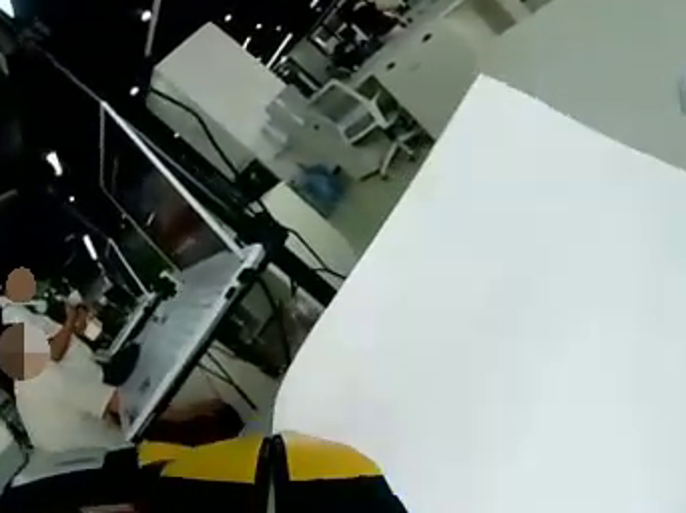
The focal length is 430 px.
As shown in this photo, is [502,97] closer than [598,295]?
No

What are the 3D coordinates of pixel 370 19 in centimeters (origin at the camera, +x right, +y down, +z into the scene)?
(42.9, -280.1, 448.1)

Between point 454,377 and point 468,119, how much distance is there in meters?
0.498

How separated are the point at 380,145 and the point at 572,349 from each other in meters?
3.246

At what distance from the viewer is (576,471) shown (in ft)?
0.540

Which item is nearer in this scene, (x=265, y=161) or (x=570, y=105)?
(x=570, y=105)

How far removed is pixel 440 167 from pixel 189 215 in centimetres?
36.6

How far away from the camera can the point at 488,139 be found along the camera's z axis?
0.541 m

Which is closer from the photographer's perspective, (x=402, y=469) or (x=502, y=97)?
(x=402, y=469)

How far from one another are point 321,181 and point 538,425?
12.709 ft

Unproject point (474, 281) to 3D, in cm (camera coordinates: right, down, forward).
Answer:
(11.6, 2.2, 36.0)

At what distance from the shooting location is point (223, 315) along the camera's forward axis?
44.6cm

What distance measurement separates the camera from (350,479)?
8.7 cm

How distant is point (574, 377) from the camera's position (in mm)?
208

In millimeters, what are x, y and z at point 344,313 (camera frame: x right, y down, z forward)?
(2, 70, 517)

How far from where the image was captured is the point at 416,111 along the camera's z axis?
2.804 m

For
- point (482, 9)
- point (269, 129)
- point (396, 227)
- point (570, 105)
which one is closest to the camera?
point (570, 105)

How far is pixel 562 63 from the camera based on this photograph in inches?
19.71

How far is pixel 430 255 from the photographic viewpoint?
0.453 meters

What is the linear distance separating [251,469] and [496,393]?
0.202 m

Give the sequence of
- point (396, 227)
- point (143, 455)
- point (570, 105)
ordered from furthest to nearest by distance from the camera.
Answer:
point (396, 227), point (570, 105), point (143, 455)

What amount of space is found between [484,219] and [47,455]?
16.70 inches

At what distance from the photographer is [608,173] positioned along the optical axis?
0.984 feet
